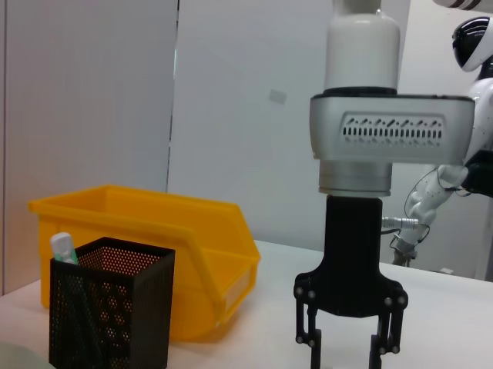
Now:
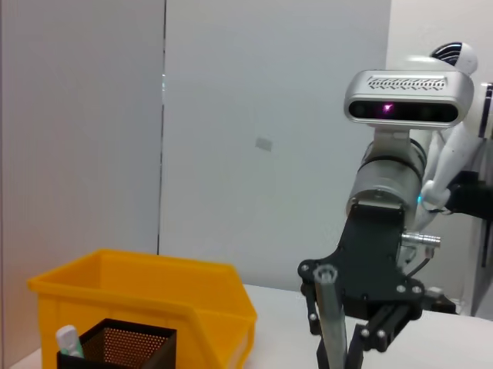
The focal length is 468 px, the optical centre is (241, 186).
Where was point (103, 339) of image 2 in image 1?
[101, 258]
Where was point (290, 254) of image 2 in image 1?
[298, 211]
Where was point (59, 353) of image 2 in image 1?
[53, 259]
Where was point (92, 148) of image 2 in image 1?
[101, 85]
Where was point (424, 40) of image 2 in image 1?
[450, 16]
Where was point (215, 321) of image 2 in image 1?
[217, 260]
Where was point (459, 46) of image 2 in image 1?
[486, 21]
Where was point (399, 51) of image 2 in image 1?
[424, 26]
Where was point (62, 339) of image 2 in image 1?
[56, 245]
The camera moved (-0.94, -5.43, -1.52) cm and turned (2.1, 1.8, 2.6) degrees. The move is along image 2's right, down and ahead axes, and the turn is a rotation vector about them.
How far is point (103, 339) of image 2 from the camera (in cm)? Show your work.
In image 1: (101, 258)
Lens distortion: small
With the camera's turn undone = (101, 258) rotated by (-2.1, -1.8, -2.6) degrees = (88, 283)
Disparity in y = 283 - 339 = -56 px
Pixels from centre = 283 - 186 = 97 px
Depth = (focal length · move down - pixels from centre · move ahead) / disparity = (468 · (-5.43) - 97 · (-1.52)) / (-56) = (-2541.24 - (-147.44)) / (-56) = -2393.8 / (-56) = 42.7 cm
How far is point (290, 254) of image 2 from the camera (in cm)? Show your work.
In image 1: (298, 211)
Lens distortion: small
With the camera's turn undone = (298, 211) rotated by (-2.1, -1.8, -2.6) degrees = (285, 226)
Disparity in y = 226 - 254 = -28 px
Pixels from centre = 226 - 186 = 40 px
Depth = (focal length · move down - pixels from centre · move ahead) / disparity = (468 · (-5.43) - 40 · (-1.52)) / (-28) = (-2541.24 - (-60.8)) / (-28) = -2480.44 / (-28) = 88.6 cm
